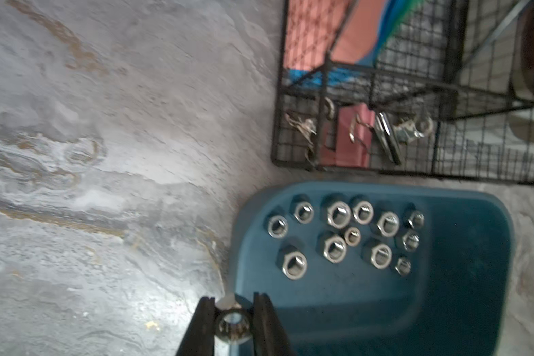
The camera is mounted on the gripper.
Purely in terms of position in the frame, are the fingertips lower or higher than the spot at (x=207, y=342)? Higher
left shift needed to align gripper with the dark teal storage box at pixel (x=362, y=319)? No
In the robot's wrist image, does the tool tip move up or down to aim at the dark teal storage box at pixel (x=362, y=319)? Down
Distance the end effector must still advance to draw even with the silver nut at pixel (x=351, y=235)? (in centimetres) Approx. 11.2 cm
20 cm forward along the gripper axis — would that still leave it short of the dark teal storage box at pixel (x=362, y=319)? No
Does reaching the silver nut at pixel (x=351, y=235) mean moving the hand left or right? Right
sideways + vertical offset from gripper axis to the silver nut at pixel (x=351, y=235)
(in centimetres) Right: 11.6 cm, down: 6.5 cm
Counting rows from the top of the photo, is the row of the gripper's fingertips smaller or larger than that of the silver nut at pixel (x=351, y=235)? Larger
